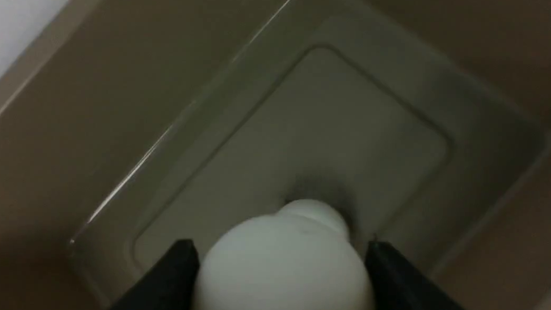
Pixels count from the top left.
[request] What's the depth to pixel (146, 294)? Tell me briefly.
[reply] Pixel (146, 294) is at a depth of 0.089 meters.
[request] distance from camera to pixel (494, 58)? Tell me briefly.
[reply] From the lens, pixel (494, 58) is about 0.213 meters away.
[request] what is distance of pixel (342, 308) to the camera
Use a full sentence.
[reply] From the look of it, pixel (342, 308) is 0.097 meters from the camera.
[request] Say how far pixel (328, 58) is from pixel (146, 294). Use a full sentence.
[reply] Pixel (146, 294) lies at a distance from pixel (328, 58) of about 0.204 meters.
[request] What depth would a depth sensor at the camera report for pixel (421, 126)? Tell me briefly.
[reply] The distance between the lens and pixel (421, 126) is 0.243 meters.
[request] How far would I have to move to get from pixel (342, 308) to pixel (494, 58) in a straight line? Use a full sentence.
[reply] The real-world distance between pixel (342, 308) and pixel (494, 58) is approximately 0.161 meters.
